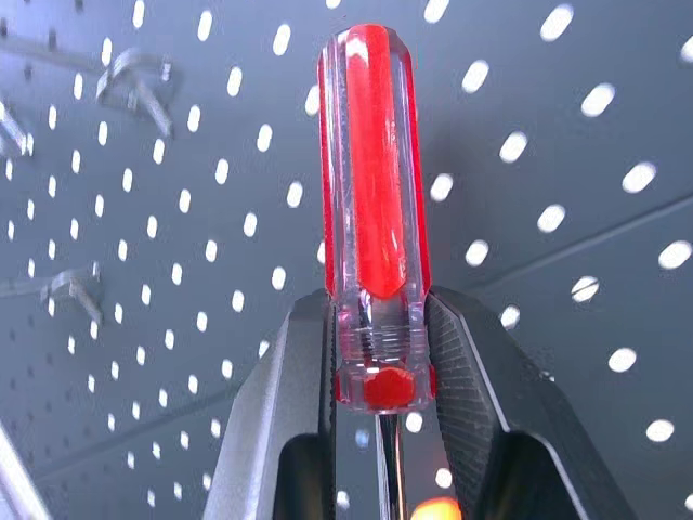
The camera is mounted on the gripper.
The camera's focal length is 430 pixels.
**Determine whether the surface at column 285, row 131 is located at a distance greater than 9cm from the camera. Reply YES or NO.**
YES

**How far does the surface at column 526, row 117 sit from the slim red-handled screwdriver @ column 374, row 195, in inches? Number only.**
2.7

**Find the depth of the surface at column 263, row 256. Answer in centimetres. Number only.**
17.1

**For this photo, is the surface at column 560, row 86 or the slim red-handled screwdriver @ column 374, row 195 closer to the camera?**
slim red-handled screwdriver @ column 374, row 195

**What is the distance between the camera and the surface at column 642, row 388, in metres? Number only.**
0.129

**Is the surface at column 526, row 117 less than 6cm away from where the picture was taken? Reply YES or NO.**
NO

